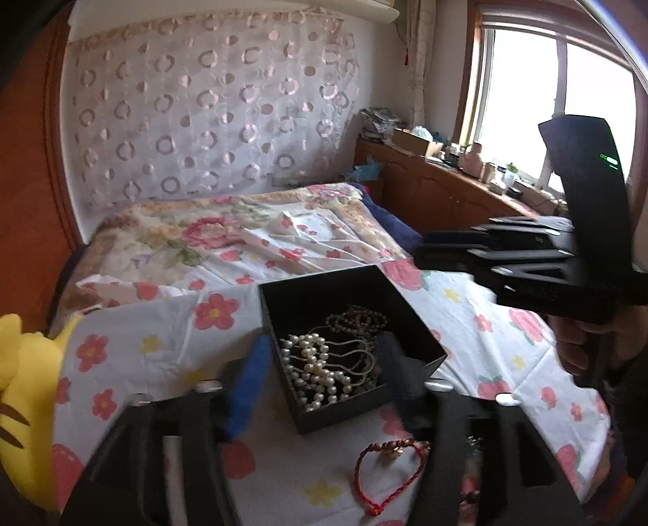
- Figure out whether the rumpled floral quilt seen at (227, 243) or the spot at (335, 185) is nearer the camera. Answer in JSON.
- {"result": "rumpled floral quilt seen at (227, 243)"}
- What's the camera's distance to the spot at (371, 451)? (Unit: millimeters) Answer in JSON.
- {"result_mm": 160}
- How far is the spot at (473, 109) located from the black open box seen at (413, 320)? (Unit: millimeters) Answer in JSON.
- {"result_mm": 2036}
